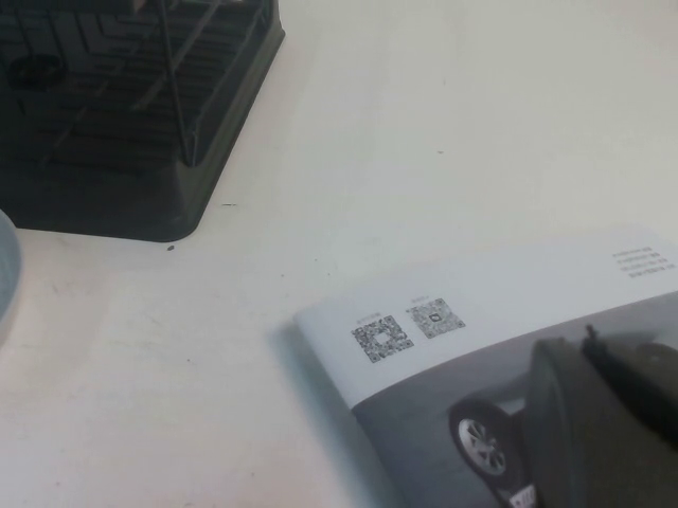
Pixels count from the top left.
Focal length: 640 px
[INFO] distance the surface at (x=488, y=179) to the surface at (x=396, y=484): 21.7 cm.
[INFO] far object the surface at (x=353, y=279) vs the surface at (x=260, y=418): The surface at (x=353, y=279).
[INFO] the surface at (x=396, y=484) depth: 23.3 cm.
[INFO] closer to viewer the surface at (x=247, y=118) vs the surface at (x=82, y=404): The surface at (x=82, y=404).
